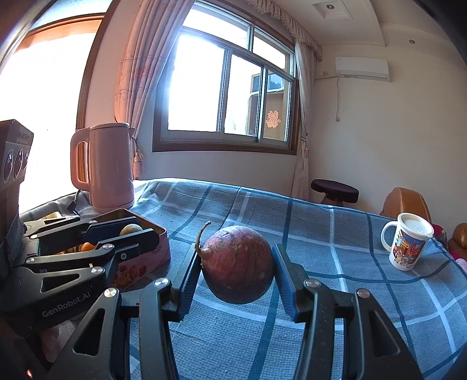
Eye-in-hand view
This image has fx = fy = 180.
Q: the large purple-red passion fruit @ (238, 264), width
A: 41 millimeters
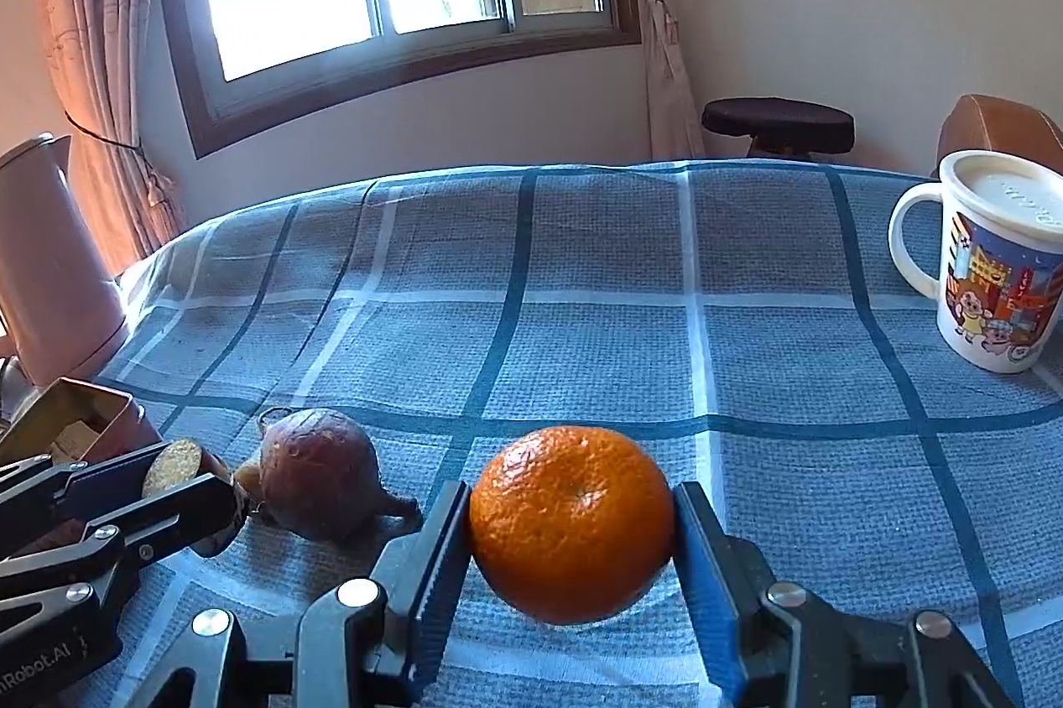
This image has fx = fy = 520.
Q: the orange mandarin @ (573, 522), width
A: 43 millimeters
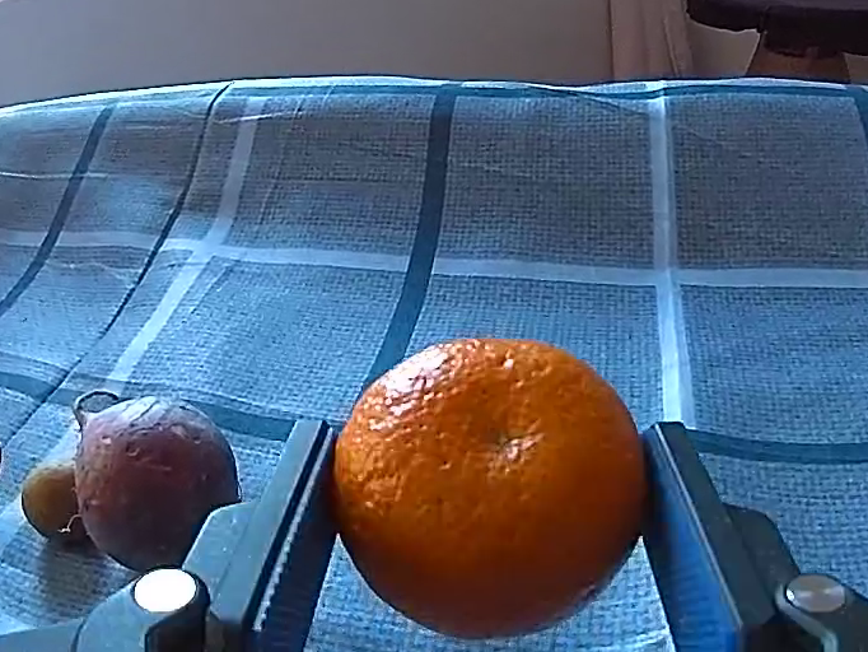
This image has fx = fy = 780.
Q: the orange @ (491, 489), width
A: 44 millimeters
